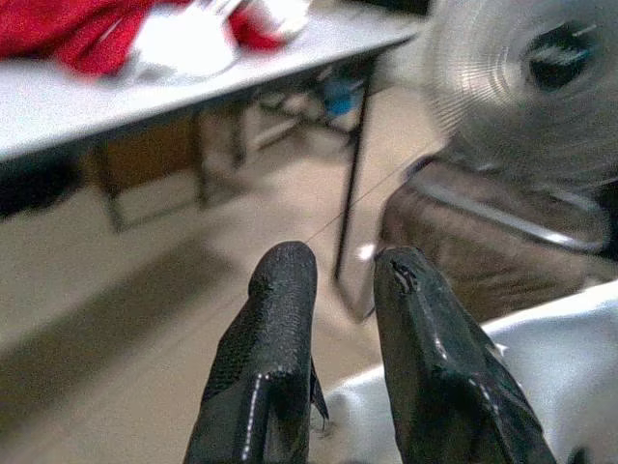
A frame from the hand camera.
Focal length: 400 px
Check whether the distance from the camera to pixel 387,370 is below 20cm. yes
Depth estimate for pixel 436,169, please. 100.5cm
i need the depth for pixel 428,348 6.2cm
